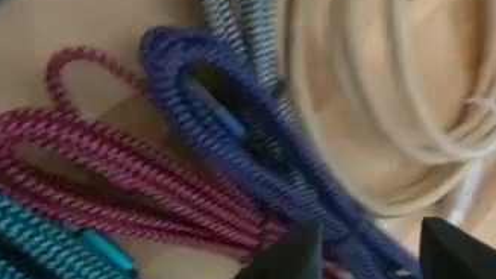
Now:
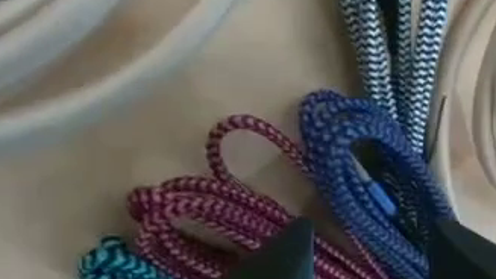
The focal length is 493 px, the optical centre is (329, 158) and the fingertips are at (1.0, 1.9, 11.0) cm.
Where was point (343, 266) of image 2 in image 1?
[204, 193]
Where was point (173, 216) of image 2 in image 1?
[14, 143]
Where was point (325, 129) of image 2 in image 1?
[170, 63]
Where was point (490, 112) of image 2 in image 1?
[344, 57]
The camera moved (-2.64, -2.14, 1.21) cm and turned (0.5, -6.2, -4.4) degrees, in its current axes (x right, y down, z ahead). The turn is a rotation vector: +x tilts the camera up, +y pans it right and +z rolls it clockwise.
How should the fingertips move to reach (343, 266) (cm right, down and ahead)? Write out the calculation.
Match in image 1: (204, 193)
Lens distortion: small
Corrected for the turn = (204, 193) rotated by (-0.5, 6.2, 4.4) degrees = (257, 189)
Parallax in x = 257 - 343 = -86 px
Pixels from centre = 257 - 329 = -72 px
Depth = (focal length × move right - pixels from centre × move ahead) / parallax = (493 × (-2.64) - (-72) × 1.21) / (-86) = (-1301.52 - (-87.12)) / (-86) = -1214.4 / (-86) = 14.1 cm
Right of the camera = (x - centre x) × depth / focal length = (343 - 329) × 14.1 / 493 = 0.4 cm
Down from the camera = (y - centre y) × depth / focal length = (266 - 158) × 14.1 / 493 = 3.1 cm
From the fingertips = (right, down, depth) - fingertips = (0.4, 3.1, 14.1) - (1.0, 1.9, 11.0) = (-0.6, 1.2, 3.1) cm
Is that point where the fingertips would close? no
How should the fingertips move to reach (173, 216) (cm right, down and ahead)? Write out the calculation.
Match in image 1: (14, 143)
Lens distortion: small
Corrected for the turn = (14, 143) rotated by (-0.5, 6.2, 4.4) degrees = (86, 127)
Parallax in y = 127 - 216 = -89 px
Pixels from centre = 127 - 158 = -31 px
Depth = (focal length × move down - pixels from centre × move ahead) / parallax = (493 × (-2.14) - (-31) × 1.21) / (-89) = (-1055.02 - (-37.51)) / (-89) = -1017.51 / (-89) = 11.4 cm
Right of the camera = (x - centre x) × depth / focal length = (173 - 329) × 11.4 / 493 = -3.6 cm
Down from the camera = (y - centre y) × depth / focal length = (216 - 158) × 11.4 / 493 = 1.3 cm
From the fingertips = (right, down, depth) - fingertips = (-3.6, 1.3, 11.4) - (1.0, 1.9, 11.0) = (-4.6, -0.6, 0.4) cm
Is that point where the fingertips would close? maybe
